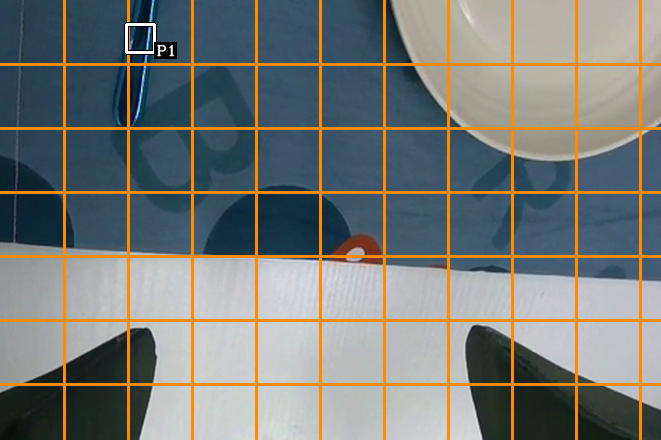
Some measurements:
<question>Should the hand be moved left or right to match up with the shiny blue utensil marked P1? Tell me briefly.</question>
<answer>Should be left.</answer>
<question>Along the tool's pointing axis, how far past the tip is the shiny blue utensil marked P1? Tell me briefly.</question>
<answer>Something like 12.1 centimeters.</answer>
